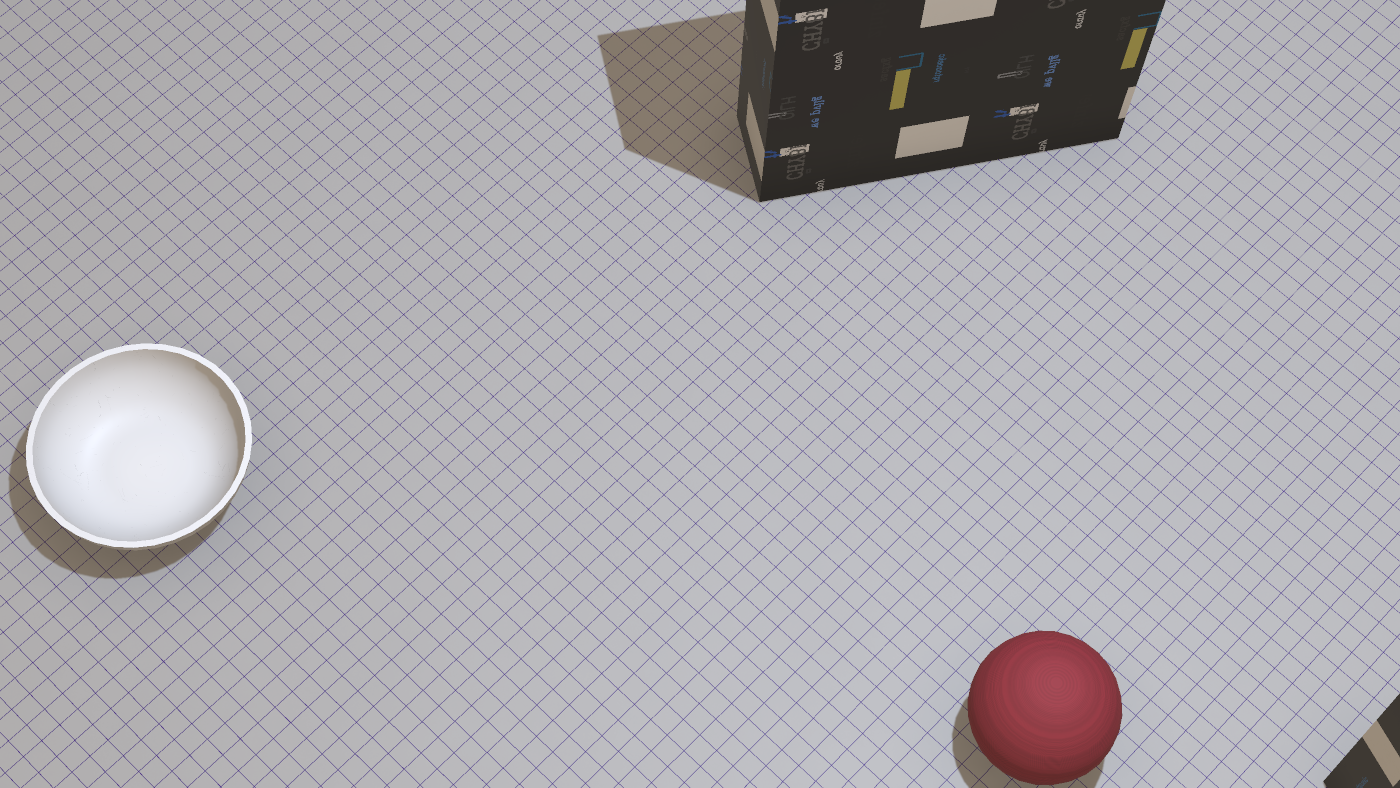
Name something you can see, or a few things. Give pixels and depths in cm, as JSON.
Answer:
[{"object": "bowl", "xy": [139, 446], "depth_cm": 119.6}]

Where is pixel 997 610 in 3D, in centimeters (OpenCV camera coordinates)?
(13.8, 10.1, 117.8)

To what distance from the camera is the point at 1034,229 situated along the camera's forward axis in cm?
126.5

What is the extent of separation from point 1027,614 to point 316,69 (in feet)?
1.490

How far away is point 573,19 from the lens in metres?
1.310

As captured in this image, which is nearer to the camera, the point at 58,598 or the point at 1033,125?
the point at 58,598

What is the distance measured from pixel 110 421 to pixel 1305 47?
0.635 m

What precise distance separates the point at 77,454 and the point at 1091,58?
516 millimetres

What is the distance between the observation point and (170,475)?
46.84 inches

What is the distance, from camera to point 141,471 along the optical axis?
1.190 meters

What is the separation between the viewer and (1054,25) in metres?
1.176

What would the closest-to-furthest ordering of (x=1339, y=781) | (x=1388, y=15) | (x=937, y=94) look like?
(x=1339, y=781) → (x=937, y=94) → (x=1388, y=15)

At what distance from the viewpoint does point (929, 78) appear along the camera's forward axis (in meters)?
1.194

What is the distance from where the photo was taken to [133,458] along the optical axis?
1193mm

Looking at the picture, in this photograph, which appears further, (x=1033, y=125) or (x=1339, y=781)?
(x=1033, y=125)

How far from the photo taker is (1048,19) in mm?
1170

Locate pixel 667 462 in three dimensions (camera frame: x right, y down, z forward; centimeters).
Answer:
(-1.5, 3.3, 120.5)

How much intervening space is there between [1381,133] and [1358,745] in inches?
13.98
